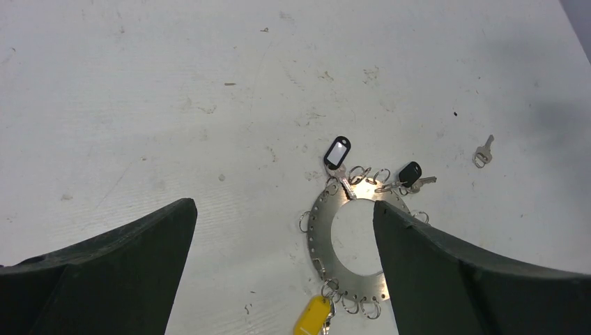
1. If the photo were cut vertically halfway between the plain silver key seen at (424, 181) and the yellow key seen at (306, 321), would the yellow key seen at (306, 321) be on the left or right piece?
left
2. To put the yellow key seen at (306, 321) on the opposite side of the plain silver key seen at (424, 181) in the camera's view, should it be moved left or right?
right
